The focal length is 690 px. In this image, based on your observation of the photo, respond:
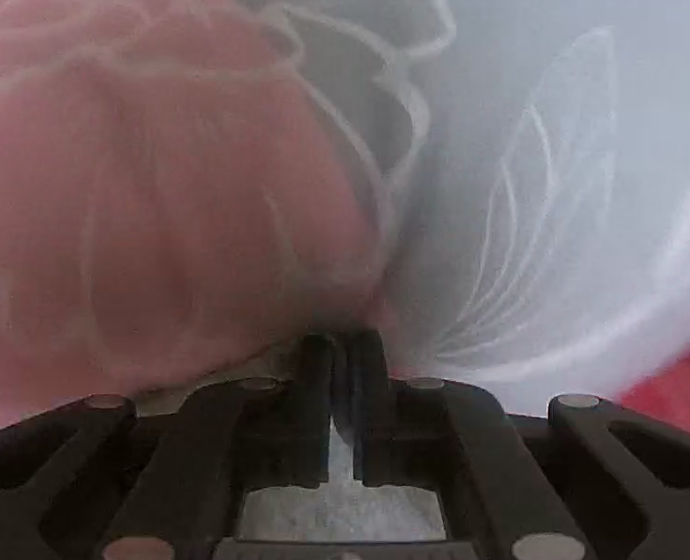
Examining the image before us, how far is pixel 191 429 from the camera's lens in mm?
83

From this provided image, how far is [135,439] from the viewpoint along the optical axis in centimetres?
8.3

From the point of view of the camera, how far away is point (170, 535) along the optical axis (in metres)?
0.064

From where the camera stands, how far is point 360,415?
95 mm

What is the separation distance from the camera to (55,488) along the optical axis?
68 millimetres

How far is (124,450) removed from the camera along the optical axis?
0.081 meters

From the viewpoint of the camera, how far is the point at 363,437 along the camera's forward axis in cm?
9.2

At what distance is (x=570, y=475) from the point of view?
0.269 ft

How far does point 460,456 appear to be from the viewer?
8.0 cm
